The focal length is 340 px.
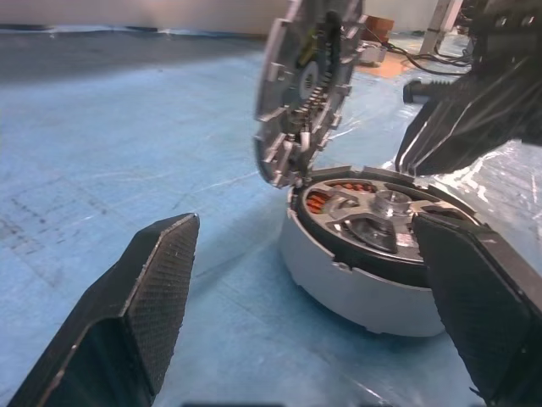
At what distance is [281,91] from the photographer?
0.389ft

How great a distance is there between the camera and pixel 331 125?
0.501 ft

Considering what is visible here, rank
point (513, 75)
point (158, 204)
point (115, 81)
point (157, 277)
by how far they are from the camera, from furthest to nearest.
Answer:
point (115, 81) > point (158, 204) > point (513, 75) > point (157, 277)

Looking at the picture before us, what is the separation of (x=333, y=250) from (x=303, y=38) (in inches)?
2.92

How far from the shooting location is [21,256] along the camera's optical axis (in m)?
0.141

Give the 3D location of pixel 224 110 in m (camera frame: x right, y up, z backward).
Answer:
(-0.046, 0.093, -0.327)

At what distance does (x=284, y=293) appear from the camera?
0.142 metres

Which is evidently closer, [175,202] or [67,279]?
[67,279]

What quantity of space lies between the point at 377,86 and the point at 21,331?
0.512 m

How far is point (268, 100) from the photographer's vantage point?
115mm

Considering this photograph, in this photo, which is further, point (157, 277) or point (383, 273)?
point (383, 273)

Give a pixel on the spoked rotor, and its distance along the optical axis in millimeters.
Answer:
(373, 222), 132 millimeters

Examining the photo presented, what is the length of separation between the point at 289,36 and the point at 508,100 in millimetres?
101

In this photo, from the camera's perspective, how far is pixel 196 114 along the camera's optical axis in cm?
31.1

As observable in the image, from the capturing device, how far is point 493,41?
14.1 centimetres

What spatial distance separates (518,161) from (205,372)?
13.63 inches

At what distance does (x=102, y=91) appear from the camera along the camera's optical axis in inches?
13.13

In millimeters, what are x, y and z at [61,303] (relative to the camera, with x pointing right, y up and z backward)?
(-79, -37, -124)
